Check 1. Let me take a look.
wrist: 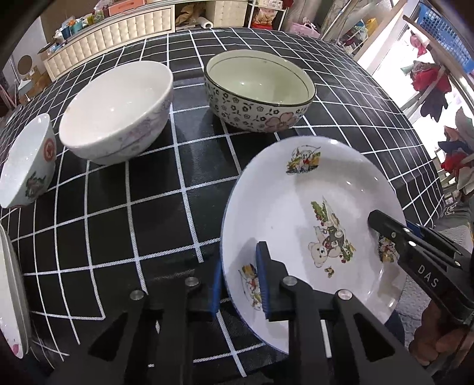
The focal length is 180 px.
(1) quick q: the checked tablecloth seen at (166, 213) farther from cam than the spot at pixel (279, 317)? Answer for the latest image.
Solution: yes
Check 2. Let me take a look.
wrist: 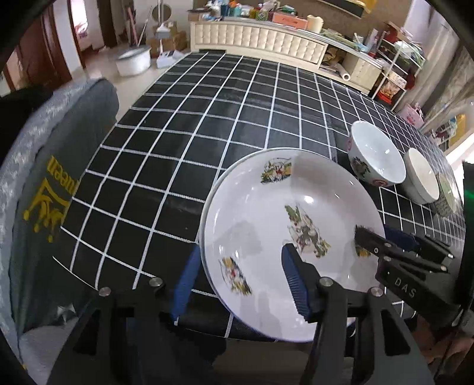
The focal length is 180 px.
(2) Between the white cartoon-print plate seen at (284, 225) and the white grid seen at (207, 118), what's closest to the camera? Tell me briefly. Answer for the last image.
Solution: I'd say the white cartoon-print plate.
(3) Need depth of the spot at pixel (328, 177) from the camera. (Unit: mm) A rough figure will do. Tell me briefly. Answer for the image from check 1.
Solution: The depth is 147 mm.
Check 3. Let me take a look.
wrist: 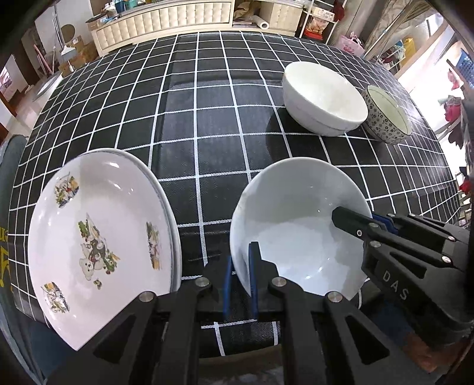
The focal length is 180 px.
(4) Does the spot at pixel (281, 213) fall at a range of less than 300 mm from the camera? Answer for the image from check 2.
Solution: yes
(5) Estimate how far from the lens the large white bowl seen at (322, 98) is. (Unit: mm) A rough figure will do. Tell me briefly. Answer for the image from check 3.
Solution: About 200 mm from the camera.
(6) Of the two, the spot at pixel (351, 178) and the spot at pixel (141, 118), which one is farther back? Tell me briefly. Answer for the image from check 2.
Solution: The spot at pixel (141, 118) sits farther back.
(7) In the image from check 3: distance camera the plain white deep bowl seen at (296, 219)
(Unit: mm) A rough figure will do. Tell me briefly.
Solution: Maybe 145 mm.
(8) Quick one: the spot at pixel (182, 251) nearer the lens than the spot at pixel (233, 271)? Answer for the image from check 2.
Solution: no
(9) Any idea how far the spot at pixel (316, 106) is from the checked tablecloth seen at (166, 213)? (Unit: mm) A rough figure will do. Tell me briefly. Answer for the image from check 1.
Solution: 218 mm or so.
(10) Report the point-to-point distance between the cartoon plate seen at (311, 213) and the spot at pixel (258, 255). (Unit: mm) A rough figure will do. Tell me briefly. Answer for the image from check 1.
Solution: The distance is about 62 mm.
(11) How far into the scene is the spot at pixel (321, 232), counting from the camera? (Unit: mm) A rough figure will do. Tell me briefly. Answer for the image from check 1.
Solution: Close to 134 mm.
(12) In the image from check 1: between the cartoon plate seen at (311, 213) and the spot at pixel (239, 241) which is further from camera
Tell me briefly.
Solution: The cartoon plate seen at (311, 213) sits farther back.
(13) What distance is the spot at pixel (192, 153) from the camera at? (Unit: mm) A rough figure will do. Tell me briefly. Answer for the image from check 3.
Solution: The camera is 173 mm from the spot at pixel (192, 153).
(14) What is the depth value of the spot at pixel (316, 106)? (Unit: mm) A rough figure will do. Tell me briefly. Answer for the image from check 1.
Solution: Looks like 203 mm.
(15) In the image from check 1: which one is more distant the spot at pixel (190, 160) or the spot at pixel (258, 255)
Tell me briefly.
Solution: The spot at pixel (190, 160), it's more distant.
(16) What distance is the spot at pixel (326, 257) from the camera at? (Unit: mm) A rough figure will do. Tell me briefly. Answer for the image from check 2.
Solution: Estimated at 151 mm.
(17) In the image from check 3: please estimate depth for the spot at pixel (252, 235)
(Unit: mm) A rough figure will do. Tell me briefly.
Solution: The spot at pixel (252, 235) sits about 128 mm away.
